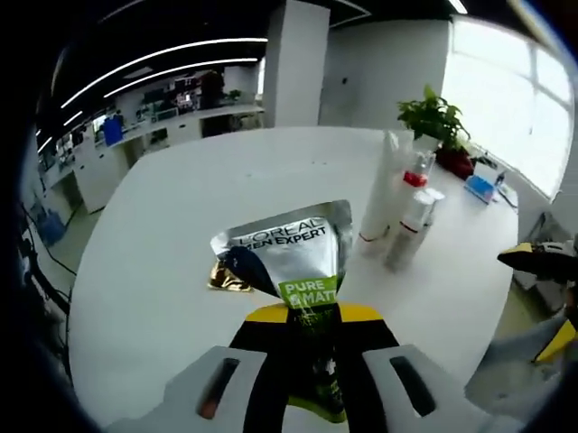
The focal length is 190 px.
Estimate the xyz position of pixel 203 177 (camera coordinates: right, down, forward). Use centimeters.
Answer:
(-28.3, -12.3, 45.8)

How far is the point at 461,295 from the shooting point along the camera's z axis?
8.61 inches

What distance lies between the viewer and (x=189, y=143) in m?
0.745

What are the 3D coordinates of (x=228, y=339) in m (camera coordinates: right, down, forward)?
(-0.087, 0.130, 0.170)

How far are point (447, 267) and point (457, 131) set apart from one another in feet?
2.714

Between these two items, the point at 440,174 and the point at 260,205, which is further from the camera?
the point at 440,174

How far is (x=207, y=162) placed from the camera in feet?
1.772

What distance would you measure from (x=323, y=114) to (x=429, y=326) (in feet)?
11.908

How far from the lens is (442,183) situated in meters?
0.578

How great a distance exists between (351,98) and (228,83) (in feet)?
12.900

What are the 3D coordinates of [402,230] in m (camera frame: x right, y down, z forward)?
(0.119, 0.010, 0.220)

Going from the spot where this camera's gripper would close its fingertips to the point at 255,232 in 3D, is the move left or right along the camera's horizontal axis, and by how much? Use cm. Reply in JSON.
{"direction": "left", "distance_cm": 3.6}

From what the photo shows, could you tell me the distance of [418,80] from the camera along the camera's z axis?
157.2 cm

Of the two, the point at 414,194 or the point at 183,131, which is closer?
the point at 414,194

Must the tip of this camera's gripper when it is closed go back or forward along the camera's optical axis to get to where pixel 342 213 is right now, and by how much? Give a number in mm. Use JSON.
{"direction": "forward", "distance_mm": 28}

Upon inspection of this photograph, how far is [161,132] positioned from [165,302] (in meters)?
4.488

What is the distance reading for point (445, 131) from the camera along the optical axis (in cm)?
63.5

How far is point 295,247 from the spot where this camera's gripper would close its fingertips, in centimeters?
3.4

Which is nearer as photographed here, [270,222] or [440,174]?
[270,222]

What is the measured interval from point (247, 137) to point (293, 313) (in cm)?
86.6

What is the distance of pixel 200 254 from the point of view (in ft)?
0.848

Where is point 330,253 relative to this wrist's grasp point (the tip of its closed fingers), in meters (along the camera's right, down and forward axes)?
(0.018, -0.030, 0.004)

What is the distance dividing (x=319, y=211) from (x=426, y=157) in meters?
0.180

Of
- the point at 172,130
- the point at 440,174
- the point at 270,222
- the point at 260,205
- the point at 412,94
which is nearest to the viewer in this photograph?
the point at 270,222

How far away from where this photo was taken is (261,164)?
52.9 cm

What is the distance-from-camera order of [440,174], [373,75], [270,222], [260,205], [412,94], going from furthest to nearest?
[373,75] > [412,94] > [440,174] > [260,205] > [270,222]

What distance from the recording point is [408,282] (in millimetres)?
245
